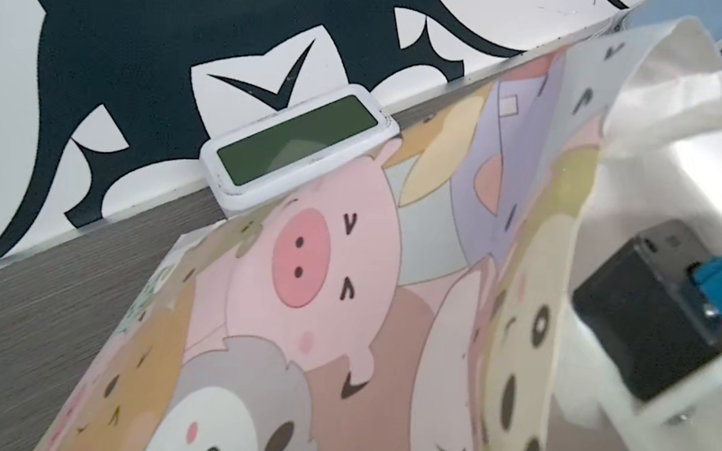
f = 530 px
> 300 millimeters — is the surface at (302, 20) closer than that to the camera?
No.
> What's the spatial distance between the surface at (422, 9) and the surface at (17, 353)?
Roughly 38.4 centimeters.
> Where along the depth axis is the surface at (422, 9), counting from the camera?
48.5 centimeters.
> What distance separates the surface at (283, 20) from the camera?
That's 44.9 centimeters.
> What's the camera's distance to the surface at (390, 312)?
Estimated at 14.7 centimeters.
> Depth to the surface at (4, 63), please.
40.6 centimeters or so.
